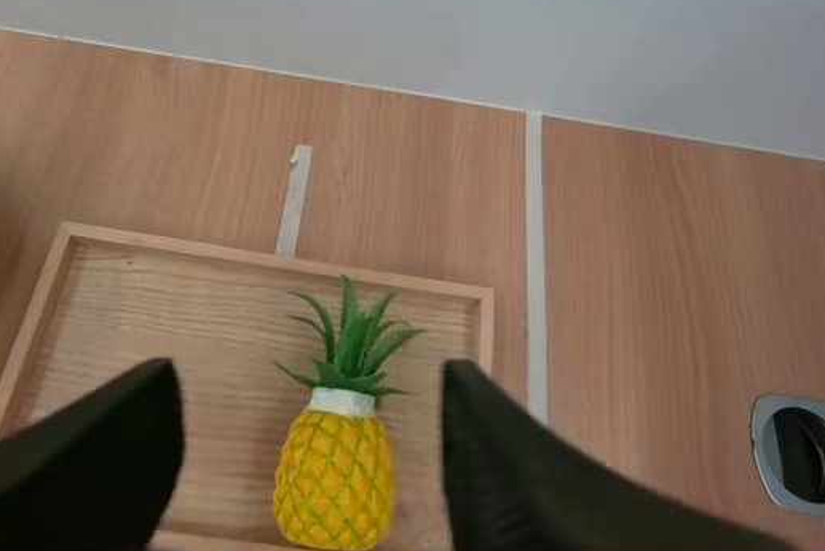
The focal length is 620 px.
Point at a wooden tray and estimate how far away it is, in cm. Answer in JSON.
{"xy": [123, 299], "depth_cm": 36.1}
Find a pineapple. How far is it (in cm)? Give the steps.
Location: (335, 470)
Edge pixels: (318, 548), (357, 301)
Size in the image = sqrt((357 - 318)^2 + (548 - 301)^2) = 250 px
Physical size: about 11.6 cm
Distance = focal length * physical size / size in the image = 620 * 11.6 / 250 = 28.8 cm
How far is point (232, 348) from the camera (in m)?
0.356
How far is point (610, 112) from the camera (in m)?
0.455
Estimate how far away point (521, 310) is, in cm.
39.6
